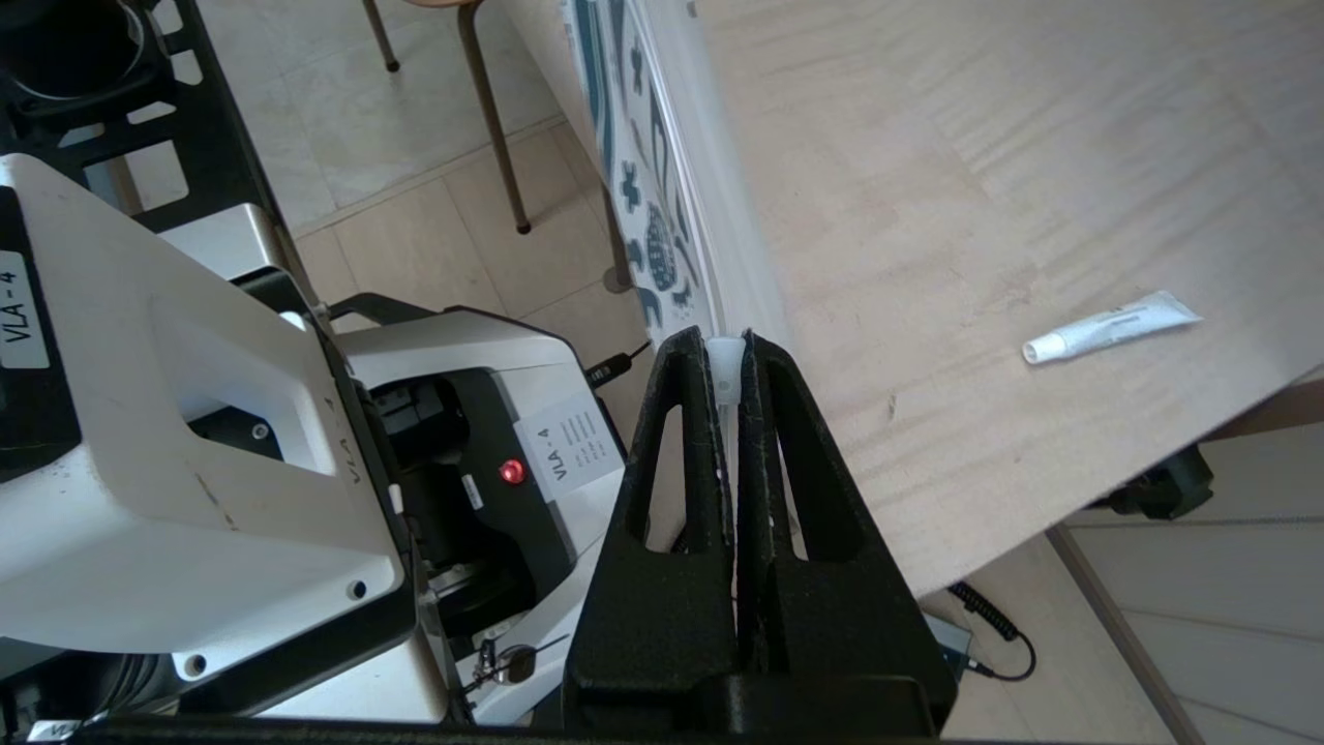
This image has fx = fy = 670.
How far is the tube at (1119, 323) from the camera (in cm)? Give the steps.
Real size: about 6.8 cm
Edge pixels: (1022, 351), (1183, 305)
Apparent size = sqrt((1183 - 1022)^2 + (351 - 305)^2) = 167 px
Distance from the camera = focal length * real size / apparent size = 670 * 6.8 / 167 = 27.3 cm
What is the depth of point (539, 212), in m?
1.14
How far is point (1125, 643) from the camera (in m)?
0.95
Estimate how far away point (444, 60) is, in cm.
123.3
